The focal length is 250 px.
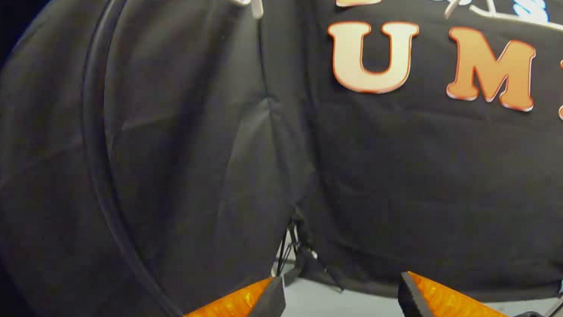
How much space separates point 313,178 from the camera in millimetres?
1026

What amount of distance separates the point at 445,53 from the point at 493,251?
944 millimetres

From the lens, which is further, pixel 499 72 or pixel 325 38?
pixel 325 38

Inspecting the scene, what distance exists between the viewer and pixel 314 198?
1044 millimetres

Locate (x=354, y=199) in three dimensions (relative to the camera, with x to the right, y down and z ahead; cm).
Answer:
(28.8, 18.7, 91.5)

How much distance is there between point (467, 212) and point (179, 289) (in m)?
1.083

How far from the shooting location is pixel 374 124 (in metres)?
0.784

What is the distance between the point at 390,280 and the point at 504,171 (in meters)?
0.808

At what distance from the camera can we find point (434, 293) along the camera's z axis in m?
0.091

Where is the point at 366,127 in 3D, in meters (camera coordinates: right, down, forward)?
(0.296, -0.125, 0.804)

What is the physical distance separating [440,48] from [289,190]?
0.874m

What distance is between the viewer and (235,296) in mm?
118

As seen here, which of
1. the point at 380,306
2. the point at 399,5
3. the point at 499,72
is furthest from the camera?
the point at 380,306

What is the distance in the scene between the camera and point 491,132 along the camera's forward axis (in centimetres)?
57.2

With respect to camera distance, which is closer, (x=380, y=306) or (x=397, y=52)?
(x=397, y=52)

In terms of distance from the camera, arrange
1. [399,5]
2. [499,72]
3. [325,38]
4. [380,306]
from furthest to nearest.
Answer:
[380,306] > [325,38] > [399,5] > [499,72]

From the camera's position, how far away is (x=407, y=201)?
79.7 cm

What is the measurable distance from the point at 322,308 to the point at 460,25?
155.1cm

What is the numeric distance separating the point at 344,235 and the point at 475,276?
70.6cm

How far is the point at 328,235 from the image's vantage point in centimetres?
106.3

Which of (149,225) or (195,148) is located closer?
(149,225)

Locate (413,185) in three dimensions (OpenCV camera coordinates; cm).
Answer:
(47.0, 10.8, 76.6)

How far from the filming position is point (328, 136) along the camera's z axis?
0.907m
